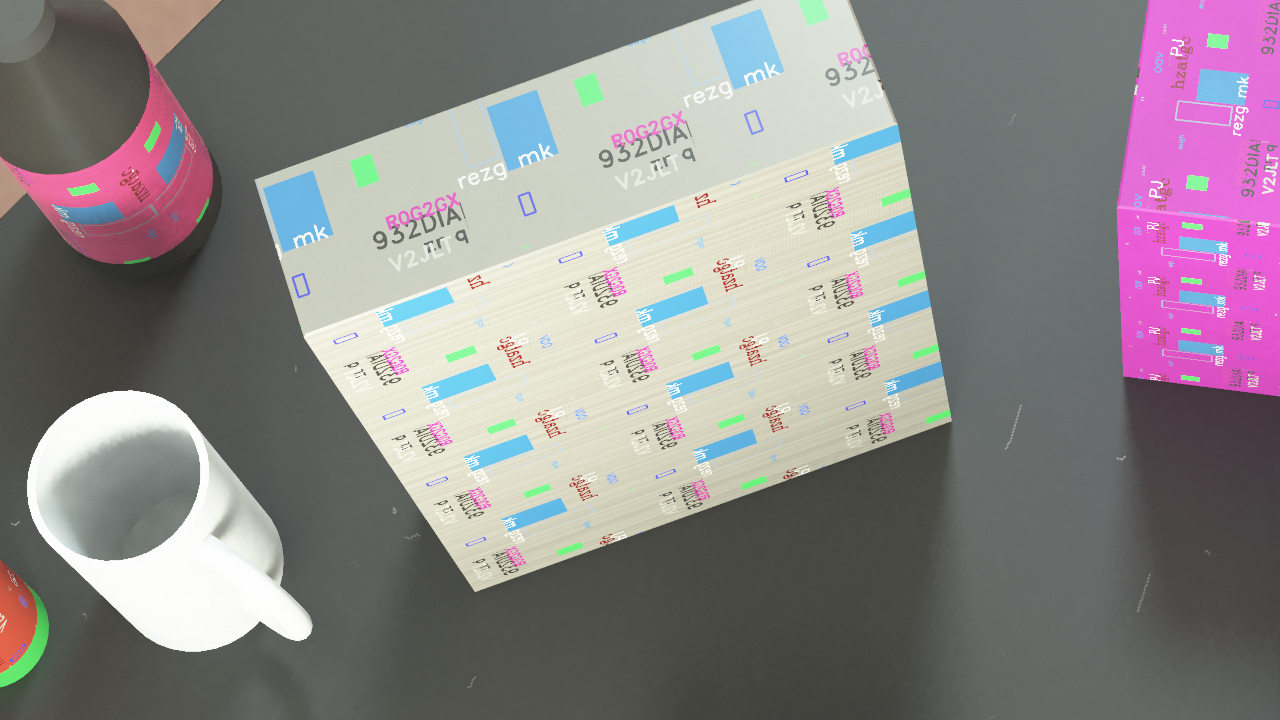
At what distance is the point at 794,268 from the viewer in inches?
44.81

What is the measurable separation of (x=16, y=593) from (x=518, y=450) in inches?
8.66

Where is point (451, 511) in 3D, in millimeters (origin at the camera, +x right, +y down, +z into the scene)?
(-65, 53, 1240)

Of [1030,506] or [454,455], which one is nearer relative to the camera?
[454,455]

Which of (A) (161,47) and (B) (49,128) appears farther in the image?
(A) (161,47)

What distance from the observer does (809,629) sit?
1.305 m

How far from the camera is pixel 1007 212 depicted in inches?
53.06

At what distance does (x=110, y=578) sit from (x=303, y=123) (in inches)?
9.33

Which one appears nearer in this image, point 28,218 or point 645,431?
point 645,431

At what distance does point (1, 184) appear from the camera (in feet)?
6.477

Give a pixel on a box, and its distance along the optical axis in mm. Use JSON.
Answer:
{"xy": [623, 285], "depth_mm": 1106}

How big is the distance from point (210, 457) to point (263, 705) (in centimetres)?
12.4

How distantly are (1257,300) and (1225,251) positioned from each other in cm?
4.4

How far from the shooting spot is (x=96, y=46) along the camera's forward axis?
1265mm

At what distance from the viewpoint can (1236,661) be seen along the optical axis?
50.34 inches

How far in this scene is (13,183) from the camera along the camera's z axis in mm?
1983

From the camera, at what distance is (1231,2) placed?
118.0cm

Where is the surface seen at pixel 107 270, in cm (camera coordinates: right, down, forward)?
(-20.6, -3.5, 138.6)
